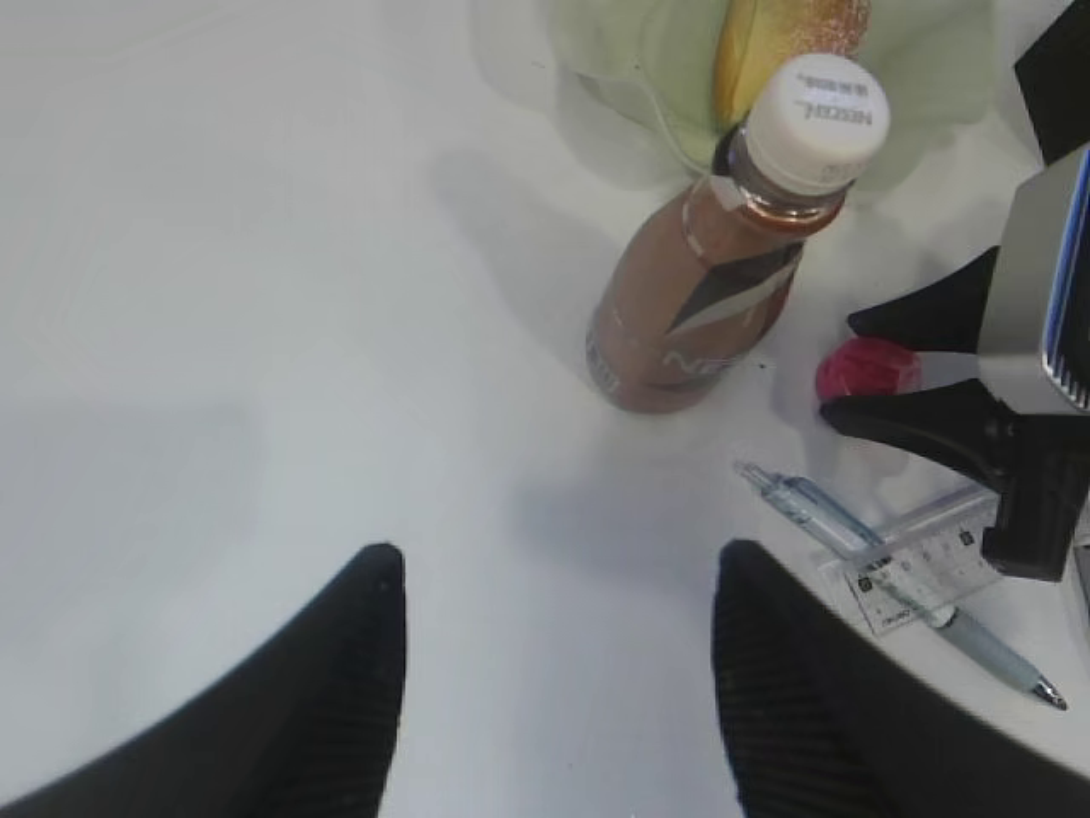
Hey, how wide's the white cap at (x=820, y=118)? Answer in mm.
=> about 30 mm
